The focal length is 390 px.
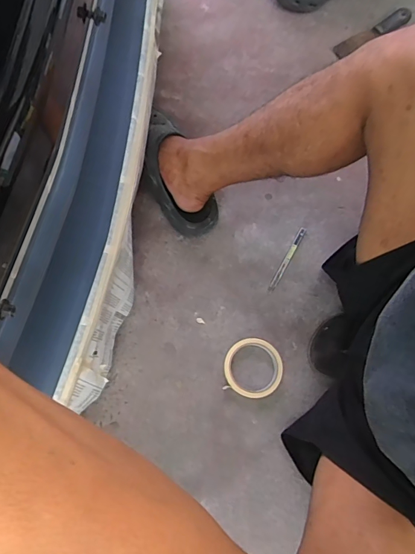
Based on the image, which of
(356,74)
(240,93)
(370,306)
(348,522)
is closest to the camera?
(348,522)

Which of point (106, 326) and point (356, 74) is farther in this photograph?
point (106, 326)

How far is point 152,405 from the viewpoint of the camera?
0.64m

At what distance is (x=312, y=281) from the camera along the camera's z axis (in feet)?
2.32

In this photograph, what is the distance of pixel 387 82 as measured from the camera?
44.1cm

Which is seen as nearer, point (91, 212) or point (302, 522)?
point (91, 212)

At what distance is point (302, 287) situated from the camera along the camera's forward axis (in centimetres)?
70.3

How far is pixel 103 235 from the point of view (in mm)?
487

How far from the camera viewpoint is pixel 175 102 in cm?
79.2

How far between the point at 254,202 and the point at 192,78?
1.011ft

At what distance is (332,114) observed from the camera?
49.5cm

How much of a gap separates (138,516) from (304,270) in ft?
2.01

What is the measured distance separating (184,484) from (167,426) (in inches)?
3.53

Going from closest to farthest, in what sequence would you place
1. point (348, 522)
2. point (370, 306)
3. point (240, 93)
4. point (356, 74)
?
1. point (348, 522)
2. point (356, 74)
3. point (370, 306)
4. point (240, 93)

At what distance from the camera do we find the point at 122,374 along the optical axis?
0.65 m

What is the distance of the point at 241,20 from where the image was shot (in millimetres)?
848

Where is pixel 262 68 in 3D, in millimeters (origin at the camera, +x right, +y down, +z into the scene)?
(119, -448, 830)

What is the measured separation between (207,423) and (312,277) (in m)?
0.32

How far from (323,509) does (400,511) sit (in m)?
0.08

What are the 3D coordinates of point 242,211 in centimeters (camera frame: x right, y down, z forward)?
(6.6, -12.5, 73.6)

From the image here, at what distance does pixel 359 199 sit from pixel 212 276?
0.33 meters

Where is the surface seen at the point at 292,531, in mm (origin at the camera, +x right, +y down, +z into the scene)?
(133, 399, 604)

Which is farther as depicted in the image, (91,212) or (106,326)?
(106,326)
